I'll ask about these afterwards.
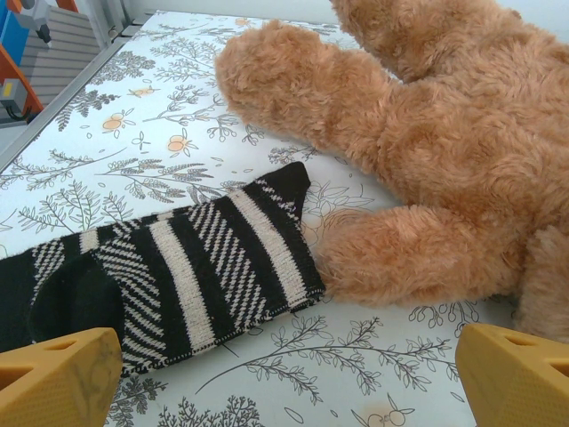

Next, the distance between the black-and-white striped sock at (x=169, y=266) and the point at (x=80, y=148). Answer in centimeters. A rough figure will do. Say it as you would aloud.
Fourteen centimetres
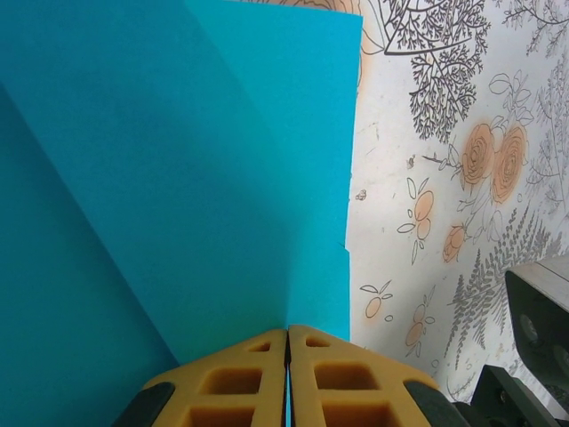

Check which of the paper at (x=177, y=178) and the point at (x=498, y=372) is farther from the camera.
The point at (x=498, y=372)
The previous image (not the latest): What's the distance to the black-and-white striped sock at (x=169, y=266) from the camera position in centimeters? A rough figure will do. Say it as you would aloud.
Seventeen centimetres
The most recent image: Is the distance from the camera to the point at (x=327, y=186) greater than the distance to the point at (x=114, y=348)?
Yes
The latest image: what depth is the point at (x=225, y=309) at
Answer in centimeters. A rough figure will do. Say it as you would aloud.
Eight centimetres
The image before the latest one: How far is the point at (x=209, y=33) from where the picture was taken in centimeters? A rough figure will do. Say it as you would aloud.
Thirty-six centimetres
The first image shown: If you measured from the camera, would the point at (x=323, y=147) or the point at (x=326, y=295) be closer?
The point at (x=326, y=295)
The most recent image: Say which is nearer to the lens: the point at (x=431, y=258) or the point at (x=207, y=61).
The point at (x=207, y=61)
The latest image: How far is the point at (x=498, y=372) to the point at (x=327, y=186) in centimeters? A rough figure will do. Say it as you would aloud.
Fourteen centimetres
